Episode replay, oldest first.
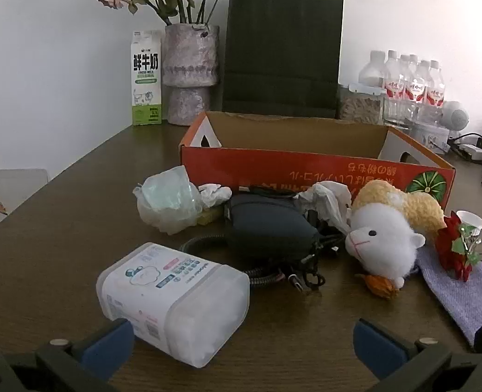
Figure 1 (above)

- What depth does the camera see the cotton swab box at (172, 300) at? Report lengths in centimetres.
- 18.6 cm
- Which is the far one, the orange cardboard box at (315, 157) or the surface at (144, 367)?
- the orange cardboard box at (315, 157)
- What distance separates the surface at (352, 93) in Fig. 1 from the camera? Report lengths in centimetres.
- 73.6 cm
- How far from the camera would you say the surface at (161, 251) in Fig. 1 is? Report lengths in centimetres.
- 23.3 cm
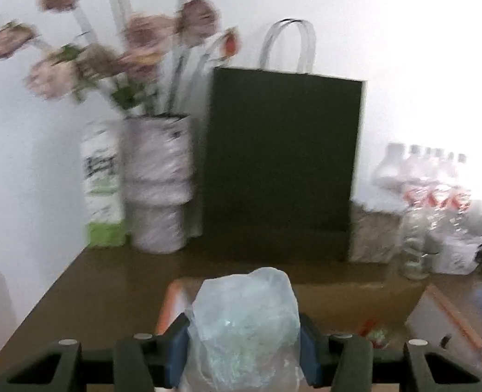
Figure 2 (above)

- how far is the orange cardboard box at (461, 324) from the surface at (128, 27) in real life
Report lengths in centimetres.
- 55.2 cm
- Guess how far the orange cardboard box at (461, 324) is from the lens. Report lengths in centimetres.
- 31.3 cm
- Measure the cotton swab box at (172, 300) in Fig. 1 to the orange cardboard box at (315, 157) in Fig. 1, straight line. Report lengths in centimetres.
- 23.6 cm
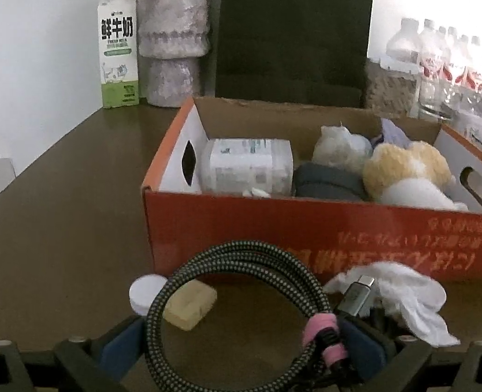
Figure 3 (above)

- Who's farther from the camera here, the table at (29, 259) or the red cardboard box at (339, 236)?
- the table
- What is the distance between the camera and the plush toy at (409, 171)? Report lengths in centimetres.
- 27.9 cm
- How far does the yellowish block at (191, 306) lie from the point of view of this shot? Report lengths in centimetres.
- 20.2 cm
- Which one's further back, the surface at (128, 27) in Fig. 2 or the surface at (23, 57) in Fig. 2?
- the surface at (23, 57) in Fig. 2
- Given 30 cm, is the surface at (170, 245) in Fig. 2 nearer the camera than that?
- nope
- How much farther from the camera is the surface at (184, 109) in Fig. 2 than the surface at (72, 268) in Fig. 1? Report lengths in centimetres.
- 35.9 cm
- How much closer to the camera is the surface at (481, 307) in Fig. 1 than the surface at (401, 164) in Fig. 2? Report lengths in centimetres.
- 42.0 cm
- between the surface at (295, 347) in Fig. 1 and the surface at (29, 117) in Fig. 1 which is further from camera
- the surface at (29, 117) in Fig. 1
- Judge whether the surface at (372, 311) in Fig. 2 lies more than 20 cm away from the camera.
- yep
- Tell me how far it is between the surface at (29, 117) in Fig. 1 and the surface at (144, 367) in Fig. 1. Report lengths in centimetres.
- 100.7 cm
